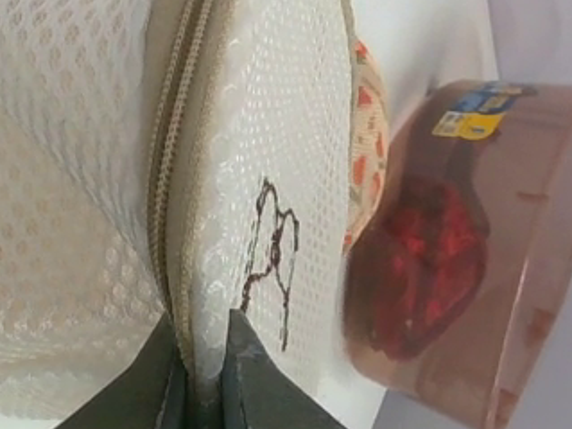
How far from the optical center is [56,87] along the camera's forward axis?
0.132 meters

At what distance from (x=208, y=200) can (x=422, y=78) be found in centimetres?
65.7

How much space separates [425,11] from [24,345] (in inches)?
25.01

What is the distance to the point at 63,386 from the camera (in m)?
0.158

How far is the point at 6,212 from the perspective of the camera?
14.2 cm

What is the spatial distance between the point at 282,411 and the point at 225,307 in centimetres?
4.7

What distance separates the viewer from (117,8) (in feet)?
0.436

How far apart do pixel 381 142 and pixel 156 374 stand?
1.510ft

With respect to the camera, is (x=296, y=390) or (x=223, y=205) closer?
(x=296, y=390)

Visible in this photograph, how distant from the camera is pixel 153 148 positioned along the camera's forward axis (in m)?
0.123

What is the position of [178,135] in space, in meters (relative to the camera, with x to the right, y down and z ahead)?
(-0.019, -0.014, 0.122)

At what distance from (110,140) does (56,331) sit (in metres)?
0.045

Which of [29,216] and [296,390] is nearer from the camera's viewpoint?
[296,390]

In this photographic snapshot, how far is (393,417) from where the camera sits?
3.090ft

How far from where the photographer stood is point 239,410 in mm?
87

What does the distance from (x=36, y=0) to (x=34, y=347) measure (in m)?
0.072

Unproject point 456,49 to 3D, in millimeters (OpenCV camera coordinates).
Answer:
(192, -187, 827)

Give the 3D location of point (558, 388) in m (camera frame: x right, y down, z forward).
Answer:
(0.339, 0.218, 0.911)

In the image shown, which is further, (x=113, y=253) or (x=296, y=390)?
(x=113, y=253)

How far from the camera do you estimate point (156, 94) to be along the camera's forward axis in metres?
0.125

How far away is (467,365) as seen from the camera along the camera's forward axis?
541 millimetres
